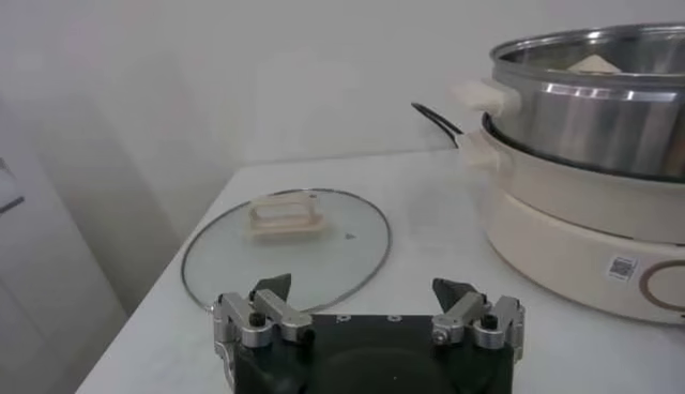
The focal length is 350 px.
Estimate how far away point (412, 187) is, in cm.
57.9
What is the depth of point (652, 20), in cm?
56.8
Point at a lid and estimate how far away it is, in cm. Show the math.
Location: (322, 242)
Endpoints: (186, 249), (389, 249)
Span in the image = 389 - 186 = 203 px
Actual span ≈ 28.2 cm
Distance = focal length * actual span / span in the image = 350 * 28.2 / 203 = 48.6 cm
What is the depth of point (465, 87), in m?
0.36
